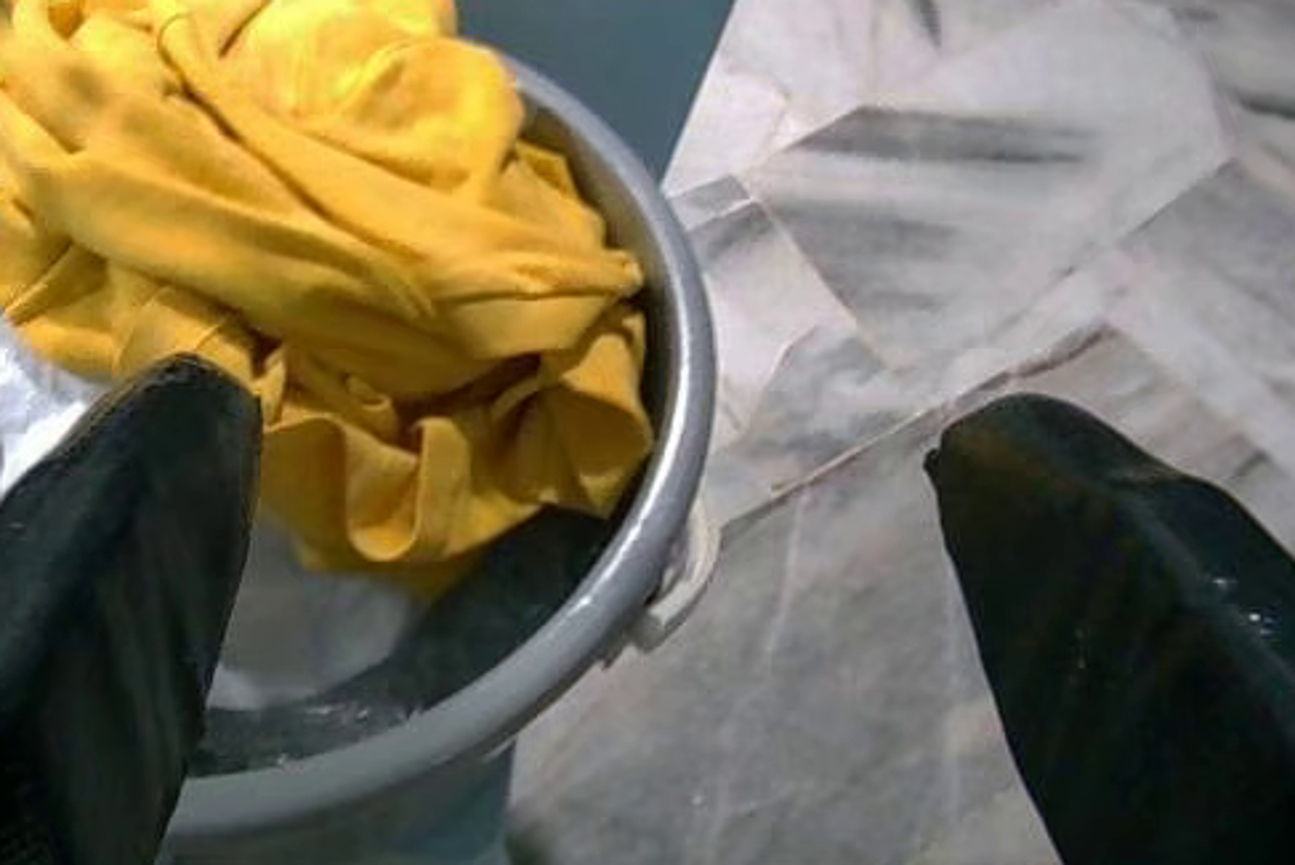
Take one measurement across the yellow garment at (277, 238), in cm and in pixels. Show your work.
Actual span ≈ 16.9 cm
Edge pixels: (84, 371), (508, 82)
Span in the image = sqrt((508 - 84)^2 + (371 - 82)^2) = 513 px
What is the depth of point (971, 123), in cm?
121.6
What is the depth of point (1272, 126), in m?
1.235
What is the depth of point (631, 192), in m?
0.396
